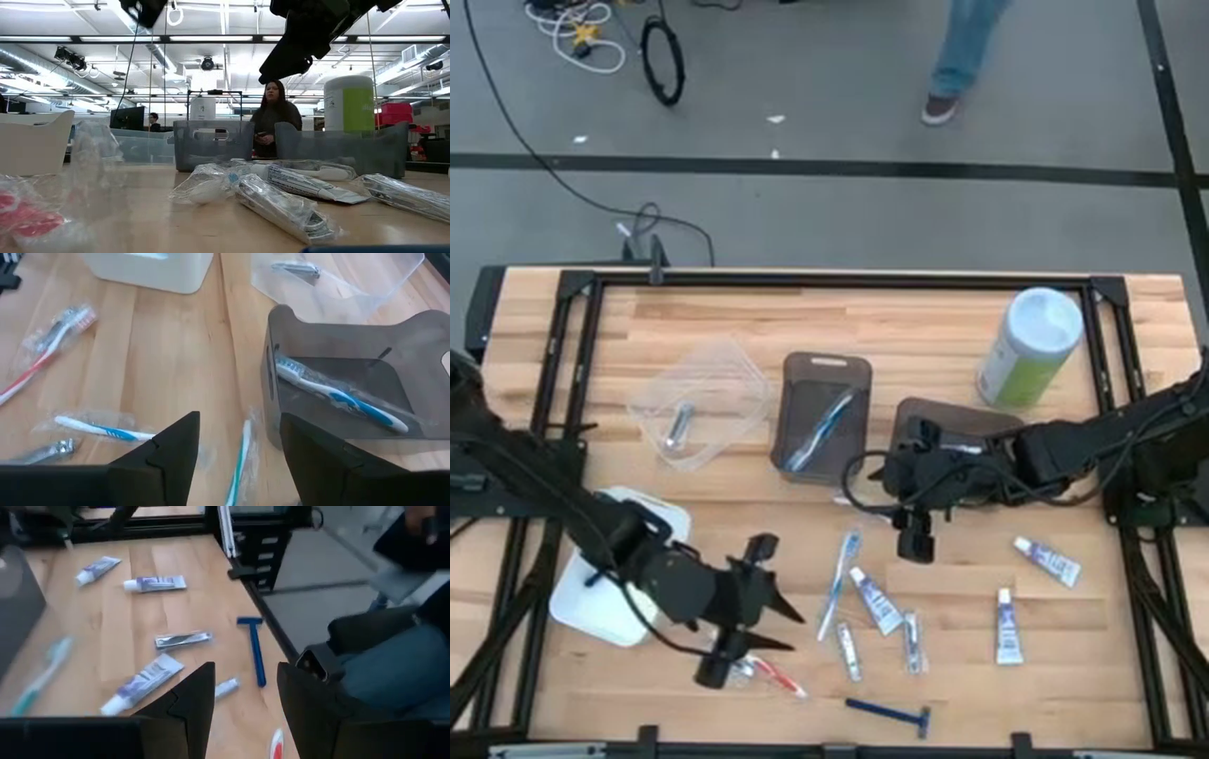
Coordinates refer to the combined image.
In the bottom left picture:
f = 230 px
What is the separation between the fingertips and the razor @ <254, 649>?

204 millimeters.

